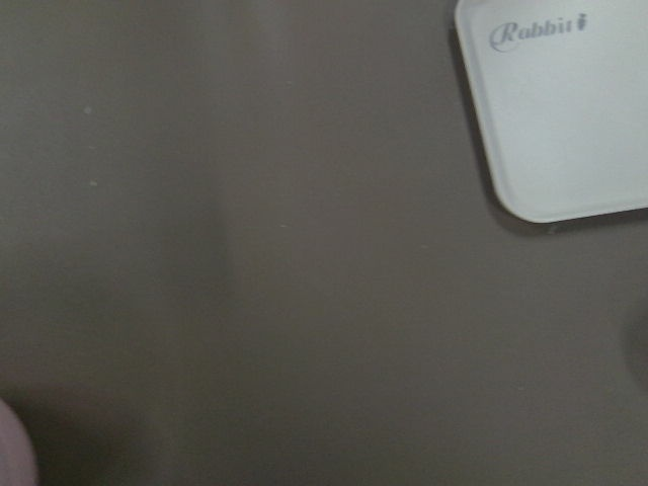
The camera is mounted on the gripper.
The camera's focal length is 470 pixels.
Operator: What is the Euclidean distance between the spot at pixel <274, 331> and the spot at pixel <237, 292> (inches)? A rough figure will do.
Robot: about 2 in
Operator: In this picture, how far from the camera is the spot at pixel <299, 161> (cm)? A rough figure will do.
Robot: about 41 cm
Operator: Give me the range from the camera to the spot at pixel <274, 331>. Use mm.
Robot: about 387 mm
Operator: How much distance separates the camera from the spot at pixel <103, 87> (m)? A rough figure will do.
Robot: about 0.44 m
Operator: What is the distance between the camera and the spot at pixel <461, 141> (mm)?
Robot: about 404 mm
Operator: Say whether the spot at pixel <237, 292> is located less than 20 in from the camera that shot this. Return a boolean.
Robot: true
